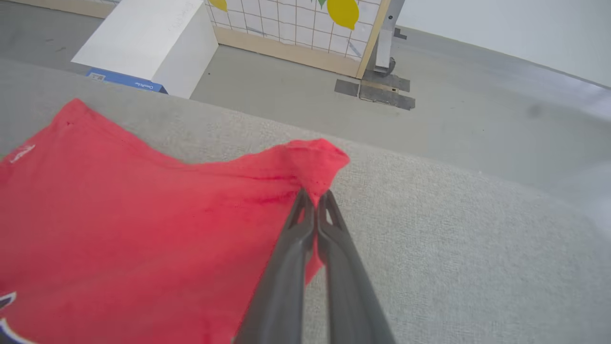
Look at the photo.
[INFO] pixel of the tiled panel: <296, 23>
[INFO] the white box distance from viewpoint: 56.7 centimeters
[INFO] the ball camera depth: Ball not visible
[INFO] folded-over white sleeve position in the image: Not found
